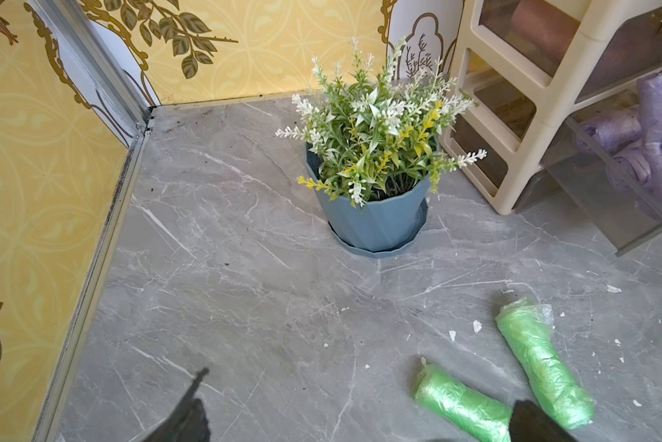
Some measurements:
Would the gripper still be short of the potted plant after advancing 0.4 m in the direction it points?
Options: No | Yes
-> No
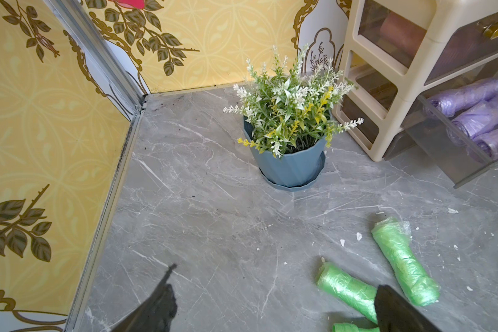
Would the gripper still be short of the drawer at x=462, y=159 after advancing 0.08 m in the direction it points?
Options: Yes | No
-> Yes
